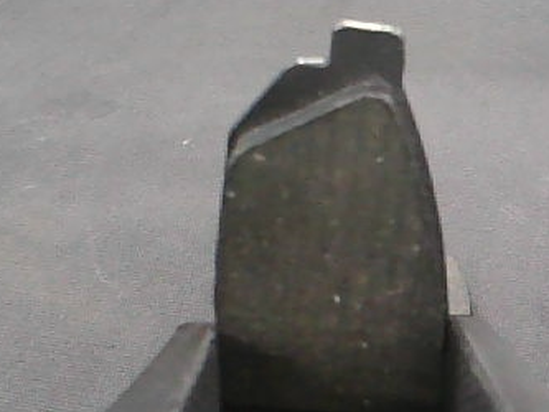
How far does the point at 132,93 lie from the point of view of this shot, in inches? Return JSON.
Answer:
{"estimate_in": 27.8}
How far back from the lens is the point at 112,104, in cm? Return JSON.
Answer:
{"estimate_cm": 69.3}
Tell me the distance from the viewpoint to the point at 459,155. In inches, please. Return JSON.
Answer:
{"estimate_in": 22.5}
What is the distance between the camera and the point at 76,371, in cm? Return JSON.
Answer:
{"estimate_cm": 45.7}
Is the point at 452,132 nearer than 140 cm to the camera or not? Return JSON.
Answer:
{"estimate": true}
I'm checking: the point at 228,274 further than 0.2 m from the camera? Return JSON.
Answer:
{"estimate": false}
